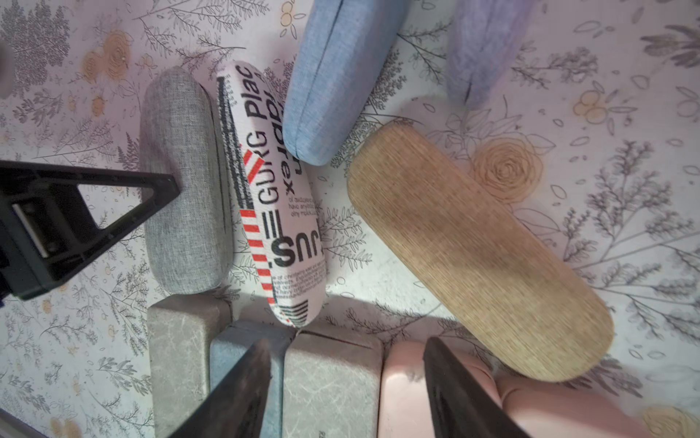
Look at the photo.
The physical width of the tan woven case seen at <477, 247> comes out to 6.1 centimetres.
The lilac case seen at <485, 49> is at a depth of 11.1 centimetres.
